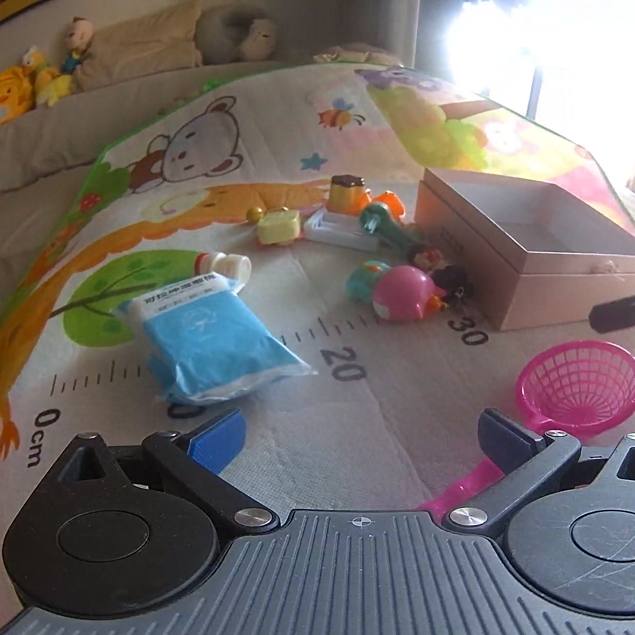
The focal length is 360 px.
Q1. To bring the blue packet seen at (x=211, y=351) toward the teal toy seen at (x=360, y=287), should the gripper drag it leftward in the image?
A1. No.

Q2. If a person looks straight into the lens, is the teal toy seen at (x=360, y=287) on their left side relative to the blue packet seen at (x=211, y=351)?
A2. Yes.

